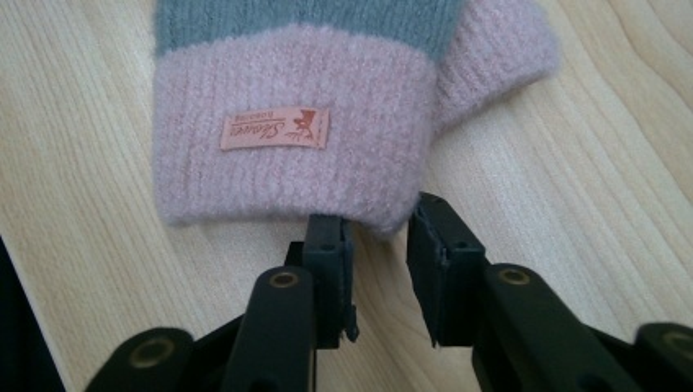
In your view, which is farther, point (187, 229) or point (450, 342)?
point (187, 229)

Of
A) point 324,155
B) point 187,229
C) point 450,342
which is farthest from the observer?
point 187,229

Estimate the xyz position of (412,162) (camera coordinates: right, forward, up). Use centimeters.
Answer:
(1.9, 10.1, 0.9)

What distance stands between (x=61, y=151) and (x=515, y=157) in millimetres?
157

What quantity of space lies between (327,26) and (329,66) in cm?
1.1

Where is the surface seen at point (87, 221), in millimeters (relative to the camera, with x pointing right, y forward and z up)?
(-88, 120, -9)

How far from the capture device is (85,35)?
0.125m

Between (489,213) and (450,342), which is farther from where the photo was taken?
(489,213)

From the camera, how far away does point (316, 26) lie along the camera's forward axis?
0.330 ft

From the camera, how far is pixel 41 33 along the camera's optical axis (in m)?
0.125

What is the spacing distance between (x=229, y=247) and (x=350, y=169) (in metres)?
0.052

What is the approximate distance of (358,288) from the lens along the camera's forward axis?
0.391 ft

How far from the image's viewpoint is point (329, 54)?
10.0 centimetres

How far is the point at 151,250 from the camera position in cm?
11.9

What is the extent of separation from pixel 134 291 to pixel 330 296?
0.081 metres

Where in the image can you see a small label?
(275, 128)

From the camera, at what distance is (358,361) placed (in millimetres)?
117

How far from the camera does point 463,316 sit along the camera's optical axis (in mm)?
75
